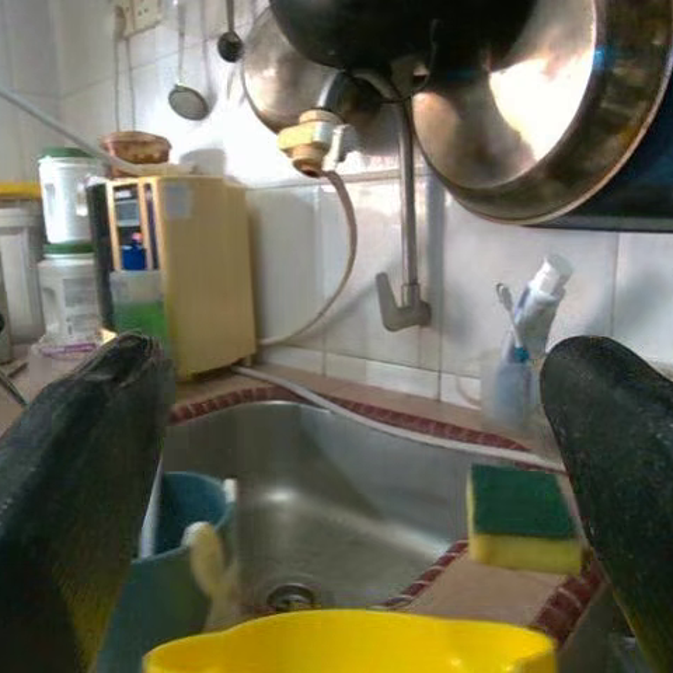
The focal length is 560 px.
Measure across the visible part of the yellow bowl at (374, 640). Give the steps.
Actual span ≈ 13.7 cm
Opposite edges: (181, 640), (551, 640)
Span in the image = 551 − 181 = 370 px
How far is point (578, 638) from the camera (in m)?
0.332
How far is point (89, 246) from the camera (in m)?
0.967
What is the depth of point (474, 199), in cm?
57.4
